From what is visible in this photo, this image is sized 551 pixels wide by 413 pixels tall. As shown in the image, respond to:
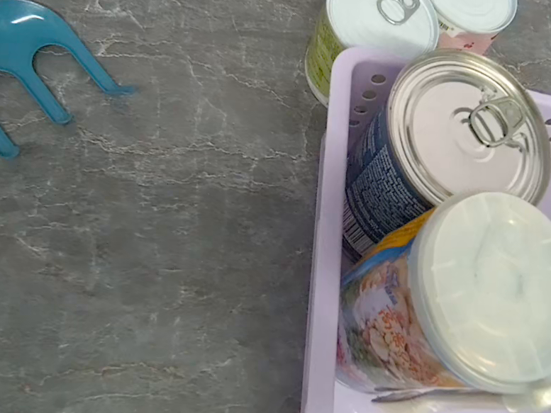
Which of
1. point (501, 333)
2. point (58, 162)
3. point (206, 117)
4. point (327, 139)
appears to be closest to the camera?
point (501, 333)

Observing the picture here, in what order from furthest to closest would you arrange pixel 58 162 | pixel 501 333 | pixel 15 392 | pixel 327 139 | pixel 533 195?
pixel 58 162
pixel 15 392
pixel 327 139
pixel 533 195
pixel 501 333

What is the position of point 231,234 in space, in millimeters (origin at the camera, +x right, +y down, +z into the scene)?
(-23, 15, 294)

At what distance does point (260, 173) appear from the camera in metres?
0.31

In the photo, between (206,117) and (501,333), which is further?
(206,117)

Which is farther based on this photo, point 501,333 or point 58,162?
point 58,162

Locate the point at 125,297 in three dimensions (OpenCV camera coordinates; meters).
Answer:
(-0.078, 0.046, 0.274)

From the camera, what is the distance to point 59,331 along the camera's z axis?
0.27 m

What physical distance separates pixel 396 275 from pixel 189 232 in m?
0.15

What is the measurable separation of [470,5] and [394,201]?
7.10 inches

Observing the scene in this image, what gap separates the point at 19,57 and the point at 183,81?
0.298ft

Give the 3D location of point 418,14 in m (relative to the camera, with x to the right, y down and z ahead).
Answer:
(0.094, -0.116, 0.294)

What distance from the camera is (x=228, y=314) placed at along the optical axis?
28.0 cm

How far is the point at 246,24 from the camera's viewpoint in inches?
13.47

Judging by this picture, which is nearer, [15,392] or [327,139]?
[327,139]

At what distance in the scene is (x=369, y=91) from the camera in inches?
10.18

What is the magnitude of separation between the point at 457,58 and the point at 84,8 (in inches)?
9.43

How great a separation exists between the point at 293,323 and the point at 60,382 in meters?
0.12

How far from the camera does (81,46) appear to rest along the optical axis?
1.014 feet

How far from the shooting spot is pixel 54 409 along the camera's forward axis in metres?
0.25

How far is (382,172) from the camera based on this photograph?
208 mm

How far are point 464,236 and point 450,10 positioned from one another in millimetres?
204

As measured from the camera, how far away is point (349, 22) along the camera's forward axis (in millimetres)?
282
